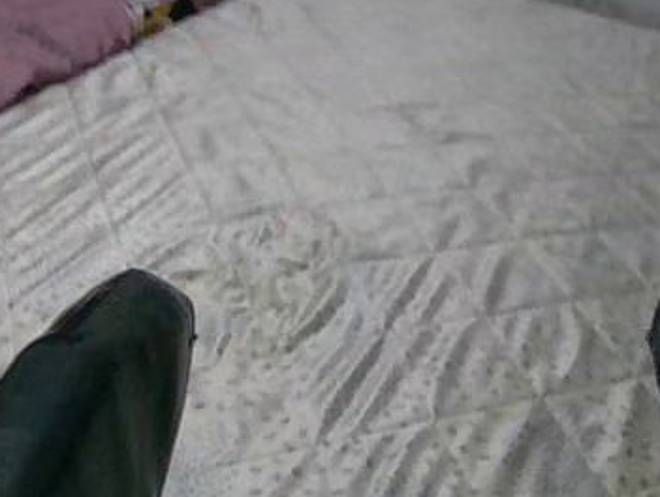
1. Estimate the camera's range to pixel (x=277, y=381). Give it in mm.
Pixel (x=277, y=381) sits about 600 millimetres away.
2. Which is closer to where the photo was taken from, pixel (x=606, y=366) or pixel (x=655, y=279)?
Should be pixel (x=606, y=366).
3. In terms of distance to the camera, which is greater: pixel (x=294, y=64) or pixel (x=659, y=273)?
It would be pixel (x=294, y=64).
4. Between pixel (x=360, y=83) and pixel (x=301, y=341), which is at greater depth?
The farther one is pixel (x=360, y=83).
